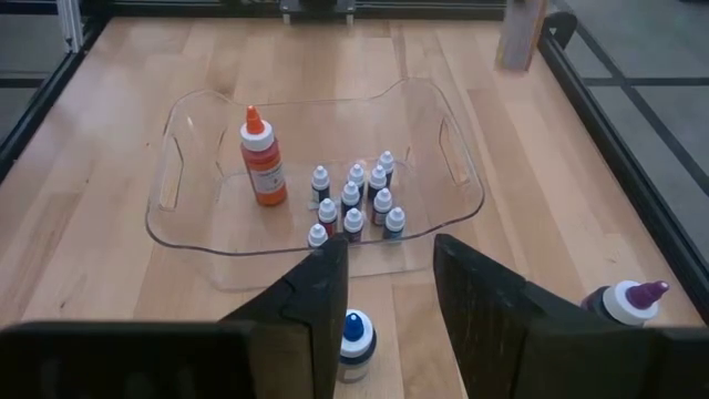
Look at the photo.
How far apart are the fingertips and the purple-capped bottle at (624,302) (centimeters)?
Answer:
23.7 cm
tcp to the larger red bottle at (263,161) along the approach axis, how far
(Unit: centimeters)
Answer:
22.9 cm
Does reaching the blue-capped bottle at (353,346) mean moving the hand left or right?
Answer:
Left
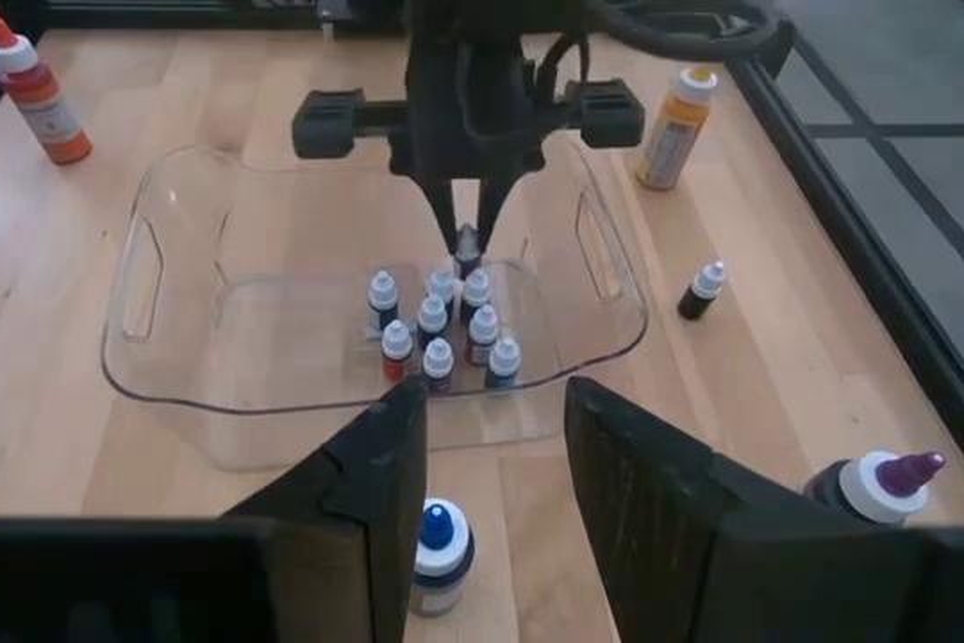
How far apart are the fingertips and the blue-capped bottle at (438,552) (centimeters)?
Answer:
14.3 cm
